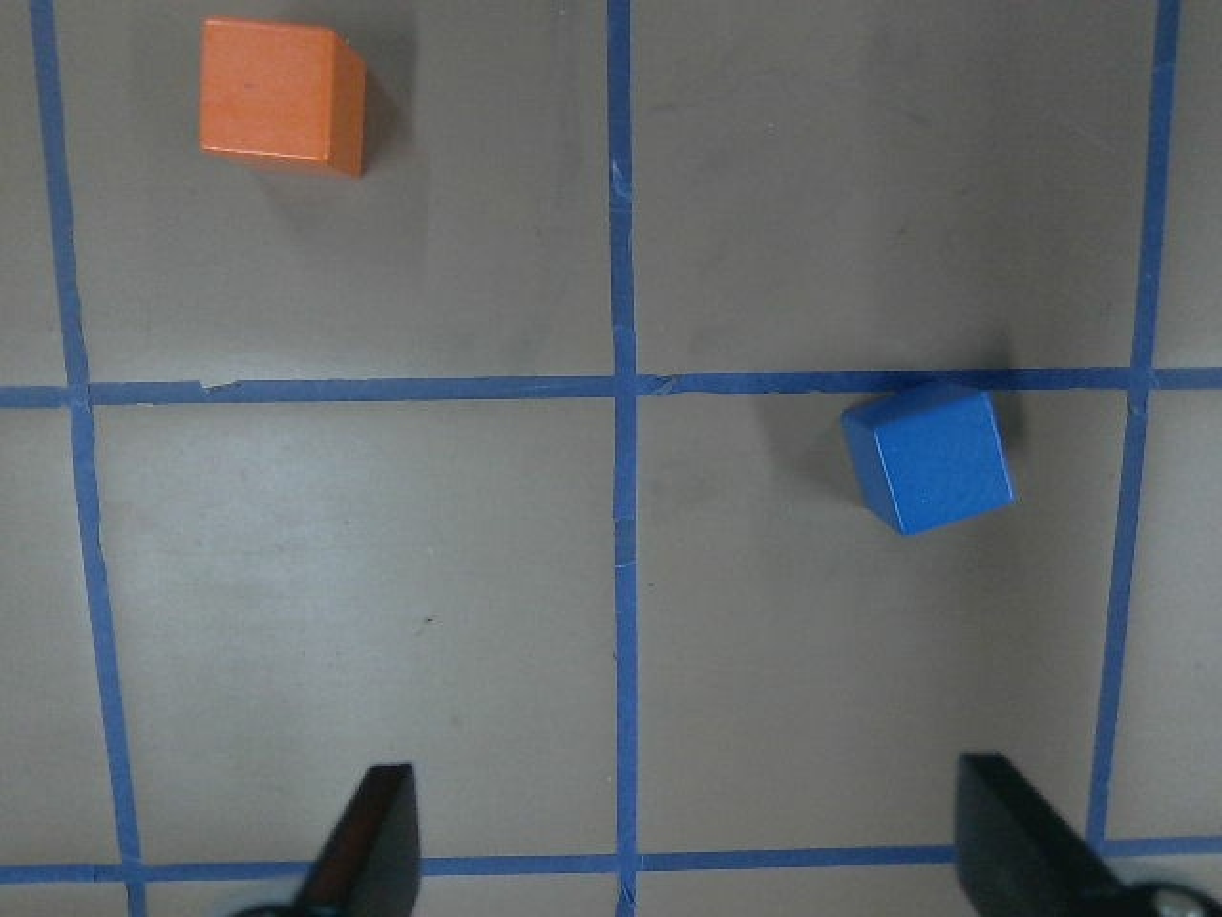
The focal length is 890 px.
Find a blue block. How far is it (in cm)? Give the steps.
Pixel: (927, 453)
Edges: (858, 478), (998, 435)
Span in pixels = √((998 - 858)² + (478 - 435)²) = 146 px
True span ≈ 6.2 cm
Distance from the camera = focal length × true span / span in pixels = 890 × 6.2 / 146 = 37.8 cm
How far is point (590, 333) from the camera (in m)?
0.397
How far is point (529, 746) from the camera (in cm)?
43.0
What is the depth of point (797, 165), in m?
0.386
